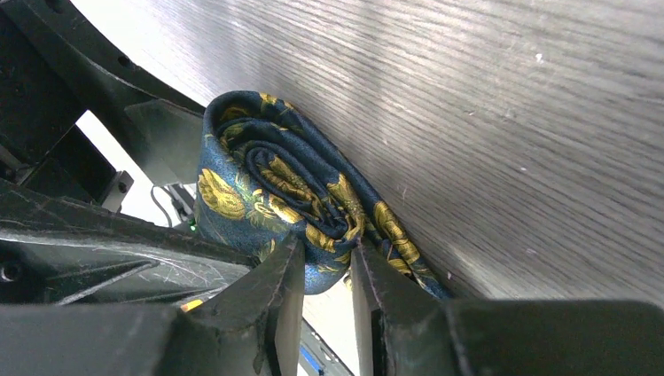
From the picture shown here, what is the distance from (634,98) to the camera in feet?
0.213

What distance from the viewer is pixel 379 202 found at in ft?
0.448

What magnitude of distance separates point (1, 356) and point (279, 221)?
100 mm

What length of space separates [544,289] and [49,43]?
19.8 centimetres

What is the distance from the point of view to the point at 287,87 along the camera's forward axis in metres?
0.156

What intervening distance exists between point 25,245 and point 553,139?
0.160 meters

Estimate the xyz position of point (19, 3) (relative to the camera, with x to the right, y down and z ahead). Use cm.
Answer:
(-11.8, -6.9, 14.6)

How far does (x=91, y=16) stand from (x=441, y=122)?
0.443 metres

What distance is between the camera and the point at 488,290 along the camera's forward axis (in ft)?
0.385

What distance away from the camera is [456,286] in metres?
0.129

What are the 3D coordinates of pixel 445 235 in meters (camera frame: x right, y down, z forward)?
(0.036, 0.015, 0.121)

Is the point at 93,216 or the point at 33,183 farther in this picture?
the point at 33,183

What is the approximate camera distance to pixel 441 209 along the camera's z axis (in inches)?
4.62

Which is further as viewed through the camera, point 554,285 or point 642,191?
point 554,285

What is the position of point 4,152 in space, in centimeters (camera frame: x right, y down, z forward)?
(-12.2, -1.3, 14.3)

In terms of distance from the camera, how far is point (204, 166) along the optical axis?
0.143 m

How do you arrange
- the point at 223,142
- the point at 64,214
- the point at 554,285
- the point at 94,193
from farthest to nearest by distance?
the point at 94,193 → the point at 223,142 → the point at 64,214 → the point at 554,285

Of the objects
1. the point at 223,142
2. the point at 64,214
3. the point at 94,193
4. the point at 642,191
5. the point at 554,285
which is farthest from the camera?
the point at 94,193

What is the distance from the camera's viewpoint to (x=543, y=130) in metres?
0.080

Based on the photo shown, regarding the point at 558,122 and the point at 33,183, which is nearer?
the point at 558,122

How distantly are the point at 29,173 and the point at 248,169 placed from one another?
89 millimetres

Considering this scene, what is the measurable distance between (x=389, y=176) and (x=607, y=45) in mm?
73

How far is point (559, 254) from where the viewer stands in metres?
0.091
